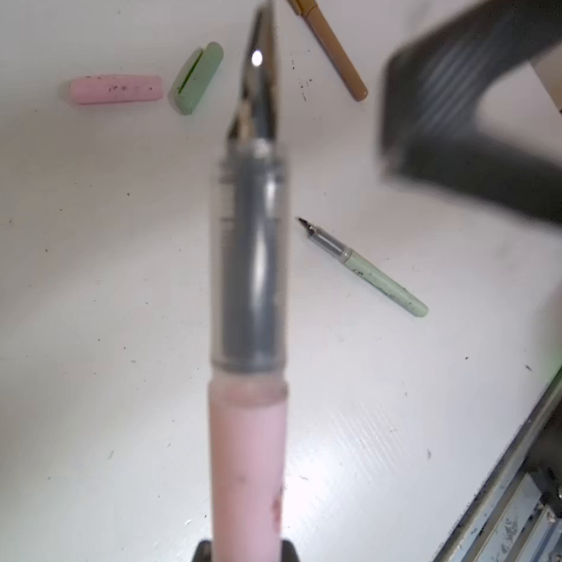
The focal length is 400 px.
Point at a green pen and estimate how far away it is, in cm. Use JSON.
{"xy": [347, 256], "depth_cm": 29.5}
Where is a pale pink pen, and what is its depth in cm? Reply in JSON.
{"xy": [232, 404], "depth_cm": 5.2}
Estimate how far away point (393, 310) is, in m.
0.309
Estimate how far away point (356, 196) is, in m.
0.319
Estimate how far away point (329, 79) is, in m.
0.336
